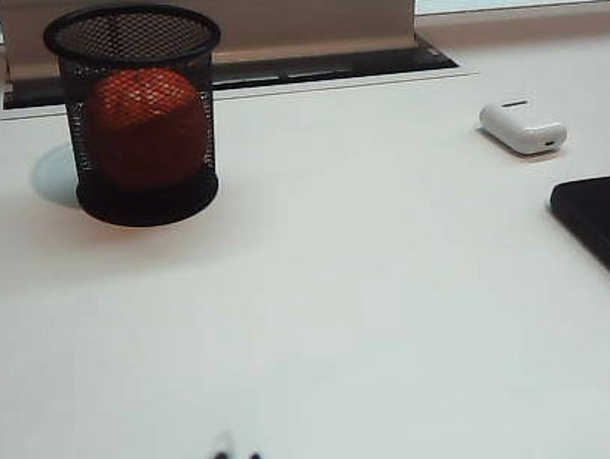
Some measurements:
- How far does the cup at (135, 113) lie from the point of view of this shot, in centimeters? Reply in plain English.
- Relative to the camera, the cup at (135, 113) sits at a depth of 34.5cm.
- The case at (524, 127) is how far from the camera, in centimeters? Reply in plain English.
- The picture puts the case at (524, 127) at a depth of 45.1cm.
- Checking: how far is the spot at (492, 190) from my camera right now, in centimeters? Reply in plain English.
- The spot at (492, 190) has a depth from the camera of 41.8cm.
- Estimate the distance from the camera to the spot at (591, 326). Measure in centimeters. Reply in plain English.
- In camera coordinates, the spot at (591, 326) has a depth of 32.1cm.
